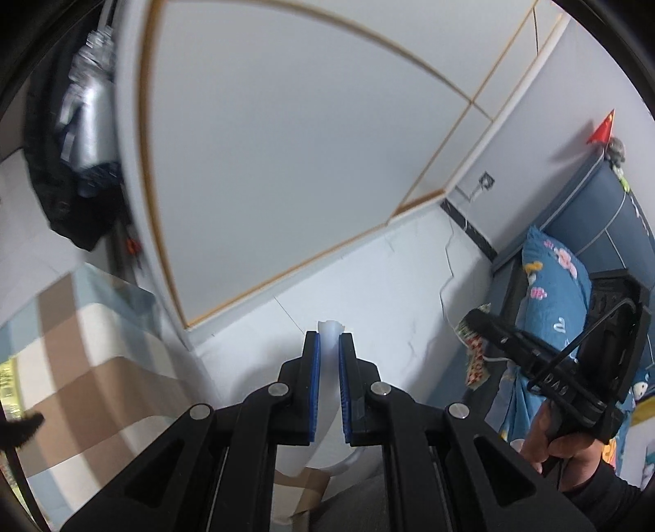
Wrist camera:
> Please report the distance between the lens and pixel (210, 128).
Approx. 19.8 cm.
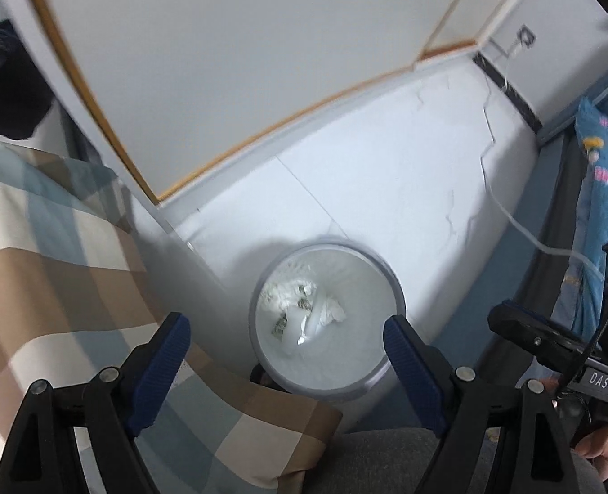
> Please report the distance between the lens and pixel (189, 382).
Approx. 22.0 cm.
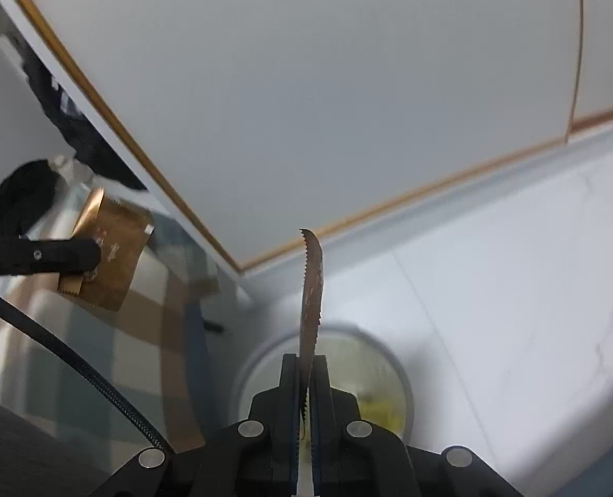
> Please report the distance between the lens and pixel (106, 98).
Approx. 30.1 cm.
